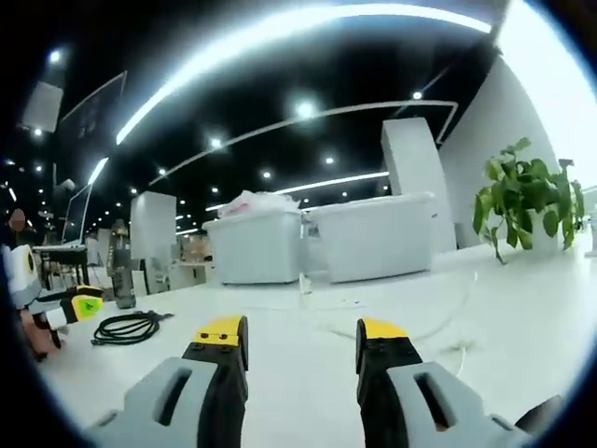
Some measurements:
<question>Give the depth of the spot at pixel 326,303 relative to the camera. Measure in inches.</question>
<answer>around 16.1 in</answer>
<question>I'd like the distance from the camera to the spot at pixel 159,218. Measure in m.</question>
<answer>around 4.012 m</answer>
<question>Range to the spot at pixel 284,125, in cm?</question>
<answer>around 283.0 cm</answer>
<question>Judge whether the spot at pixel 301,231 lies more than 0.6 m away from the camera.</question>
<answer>yes</answer>
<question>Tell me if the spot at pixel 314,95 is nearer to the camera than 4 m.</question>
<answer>yes</answer>
